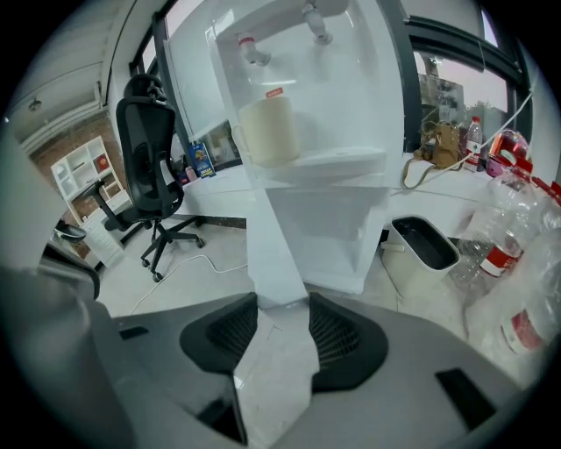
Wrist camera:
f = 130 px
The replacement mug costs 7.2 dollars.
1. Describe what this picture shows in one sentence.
A wide-angle view past a gripper shows a cream mug by a white rack in a room with a black office chair, a bin, plastic bottles and windows.
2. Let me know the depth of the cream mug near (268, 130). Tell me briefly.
Close to 159mm.
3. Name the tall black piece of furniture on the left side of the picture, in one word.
Chair
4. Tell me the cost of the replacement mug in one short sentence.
The replacement mug costs 7.2 dollars.
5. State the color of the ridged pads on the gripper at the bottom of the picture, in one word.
Black
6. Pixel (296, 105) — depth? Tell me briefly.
The camera is 181mm from pixel (296, 105).
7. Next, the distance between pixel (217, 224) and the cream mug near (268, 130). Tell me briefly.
Roughly 1043mm.
